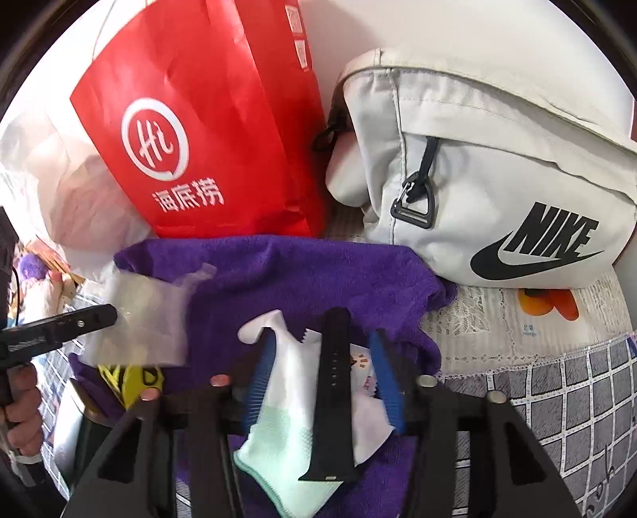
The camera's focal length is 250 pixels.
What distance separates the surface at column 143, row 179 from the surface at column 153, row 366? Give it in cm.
18.0
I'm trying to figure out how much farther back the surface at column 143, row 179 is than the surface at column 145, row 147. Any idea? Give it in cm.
3.3
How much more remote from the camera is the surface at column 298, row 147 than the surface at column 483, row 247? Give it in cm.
2.4
